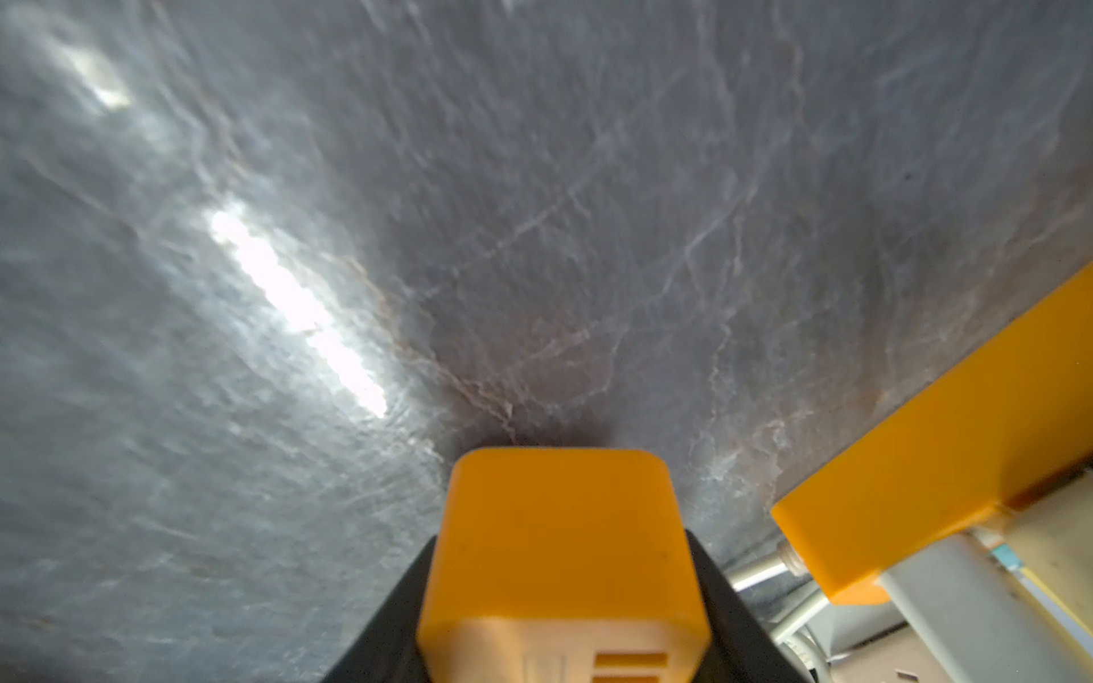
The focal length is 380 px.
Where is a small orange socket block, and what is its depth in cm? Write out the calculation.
Pixel: (563, 596)
Edge pixels: (431, 565), (693, 565)
Apparent span = 693 - 431 = 262 px
Physical span: about 4.5 cm
Distance from the camera = focal length * physical span / apparent span = 380 * 4.5 / 262 = 6.5 cm
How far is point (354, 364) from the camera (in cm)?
6.8
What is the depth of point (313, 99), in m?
0.046
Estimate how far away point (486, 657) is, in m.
0.064
